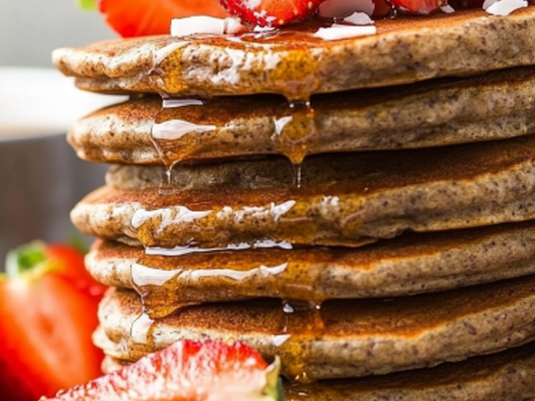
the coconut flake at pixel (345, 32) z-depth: 0.319 meters
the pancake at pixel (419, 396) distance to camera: 0.322 meters
